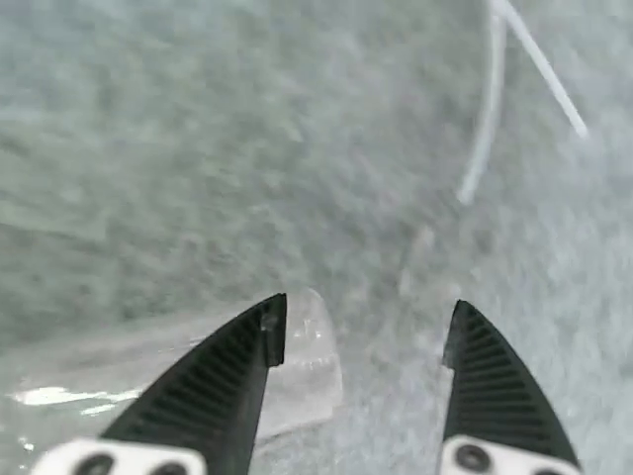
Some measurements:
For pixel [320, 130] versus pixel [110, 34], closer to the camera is pixel [110, 34].
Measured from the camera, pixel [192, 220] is 5.5 inches away.
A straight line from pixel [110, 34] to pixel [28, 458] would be 5.5 inches long.
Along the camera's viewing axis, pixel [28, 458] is 5.9 inches out.
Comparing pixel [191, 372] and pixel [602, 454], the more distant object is pixel [602, 454].
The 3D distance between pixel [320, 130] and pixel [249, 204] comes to 1.3 inches.
